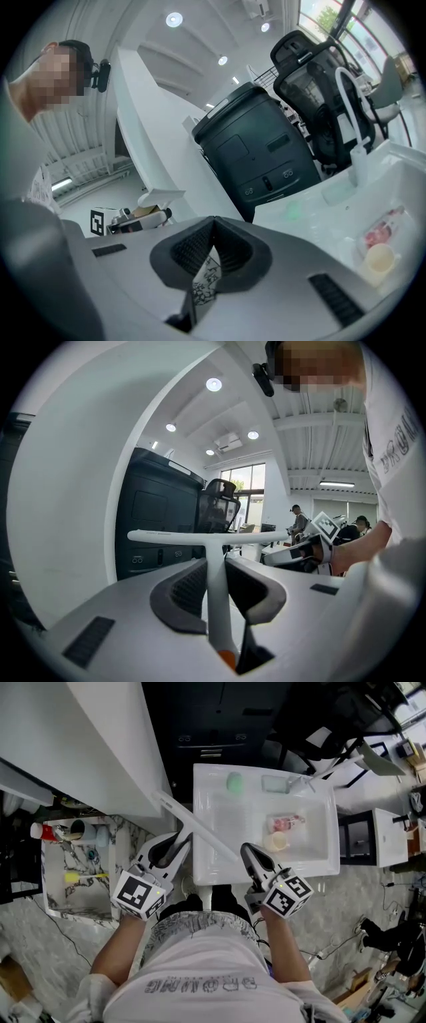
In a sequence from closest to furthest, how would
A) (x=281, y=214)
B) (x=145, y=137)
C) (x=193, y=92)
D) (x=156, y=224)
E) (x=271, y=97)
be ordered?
(x=156, y=224)
(x=281, y=214)
(x=145, y=137)
(x=271, y=97)
(x=193, y=92)

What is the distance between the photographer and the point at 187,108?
2.448 meters

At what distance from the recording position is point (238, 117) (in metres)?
0.470

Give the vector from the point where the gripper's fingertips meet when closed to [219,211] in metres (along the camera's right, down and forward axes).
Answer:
(0.033, 0.149, 0.352)

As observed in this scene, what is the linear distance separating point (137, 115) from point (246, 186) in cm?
65.5

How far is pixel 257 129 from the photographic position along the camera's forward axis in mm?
447

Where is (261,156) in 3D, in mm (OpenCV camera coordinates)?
(238, -64, 468)

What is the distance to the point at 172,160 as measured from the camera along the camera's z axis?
398 mm

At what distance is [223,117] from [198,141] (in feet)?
0.701

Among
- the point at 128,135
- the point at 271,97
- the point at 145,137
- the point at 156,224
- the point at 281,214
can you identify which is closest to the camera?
the point at 156,224

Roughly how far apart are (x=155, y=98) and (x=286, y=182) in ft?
2.838

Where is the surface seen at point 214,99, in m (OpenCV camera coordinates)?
(0.011, -4.183, 5.365)

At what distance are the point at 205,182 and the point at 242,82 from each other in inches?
252.23

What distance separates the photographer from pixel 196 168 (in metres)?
0.482

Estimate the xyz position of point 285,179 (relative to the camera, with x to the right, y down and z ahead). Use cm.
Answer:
(36.3, 5.3, 44.4)

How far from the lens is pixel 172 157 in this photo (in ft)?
1.334

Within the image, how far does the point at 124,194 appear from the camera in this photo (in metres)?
2.808

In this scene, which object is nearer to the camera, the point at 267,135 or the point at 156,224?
the point at 156,224

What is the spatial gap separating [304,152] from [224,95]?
6.419 meters

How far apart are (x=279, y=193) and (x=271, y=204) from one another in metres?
0.132

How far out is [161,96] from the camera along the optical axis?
1.731 ft

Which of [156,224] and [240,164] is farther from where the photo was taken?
[240,164]

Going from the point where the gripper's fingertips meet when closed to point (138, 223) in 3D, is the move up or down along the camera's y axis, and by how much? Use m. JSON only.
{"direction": "down", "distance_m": 0.049}

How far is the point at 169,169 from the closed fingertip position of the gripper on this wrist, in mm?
316

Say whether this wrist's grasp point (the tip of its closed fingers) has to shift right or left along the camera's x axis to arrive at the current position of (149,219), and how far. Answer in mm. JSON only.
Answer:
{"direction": "left", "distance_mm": 119}

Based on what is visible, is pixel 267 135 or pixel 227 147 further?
pixel 227 147

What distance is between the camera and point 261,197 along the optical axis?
1.716ft
